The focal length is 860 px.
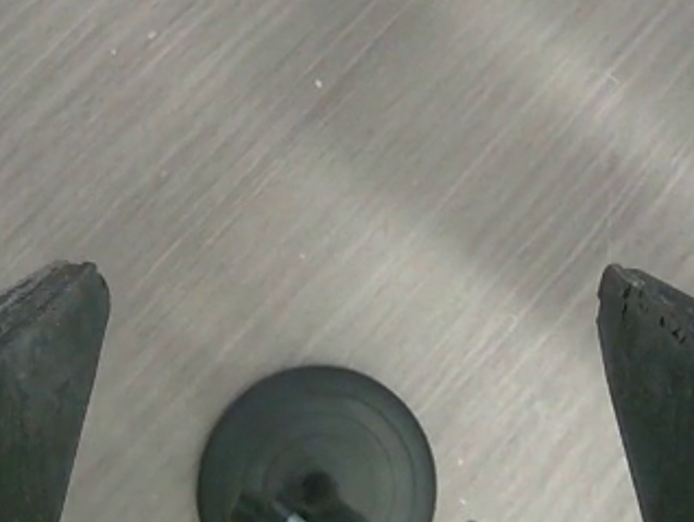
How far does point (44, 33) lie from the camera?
1.443ft

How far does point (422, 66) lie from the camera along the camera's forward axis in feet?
1.480

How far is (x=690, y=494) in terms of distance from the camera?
0.113 meters

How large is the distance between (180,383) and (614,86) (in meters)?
0.275

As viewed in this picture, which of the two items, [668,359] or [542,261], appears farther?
[542,261]

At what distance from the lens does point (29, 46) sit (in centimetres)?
43.9

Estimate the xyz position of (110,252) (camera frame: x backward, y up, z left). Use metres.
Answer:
(-0.428, 0.005, 0.117)

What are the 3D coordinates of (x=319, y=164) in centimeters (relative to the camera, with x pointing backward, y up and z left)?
(-44.0, 5.0, 1.4)

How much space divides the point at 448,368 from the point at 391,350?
30 millimetres

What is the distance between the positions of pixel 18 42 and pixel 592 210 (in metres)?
0.312

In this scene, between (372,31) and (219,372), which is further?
(372,31)

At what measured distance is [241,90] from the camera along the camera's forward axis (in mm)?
443

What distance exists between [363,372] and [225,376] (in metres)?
0.067

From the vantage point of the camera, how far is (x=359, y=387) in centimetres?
41.8

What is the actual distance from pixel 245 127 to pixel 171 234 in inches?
2.61

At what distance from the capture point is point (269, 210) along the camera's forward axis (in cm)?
43.6

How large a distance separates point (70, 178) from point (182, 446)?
0.143 meters

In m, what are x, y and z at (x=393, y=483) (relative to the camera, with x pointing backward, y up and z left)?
(-0.408, -0.102, -0.022)

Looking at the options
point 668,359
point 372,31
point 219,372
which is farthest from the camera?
point 372,31

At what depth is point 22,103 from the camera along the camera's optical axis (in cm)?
43.4

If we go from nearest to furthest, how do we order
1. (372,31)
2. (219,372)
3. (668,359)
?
(668,359)
(219,372)
(372,31)

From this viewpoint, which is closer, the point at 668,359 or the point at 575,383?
the point at 668,359

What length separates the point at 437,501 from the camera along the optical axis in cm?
42.3
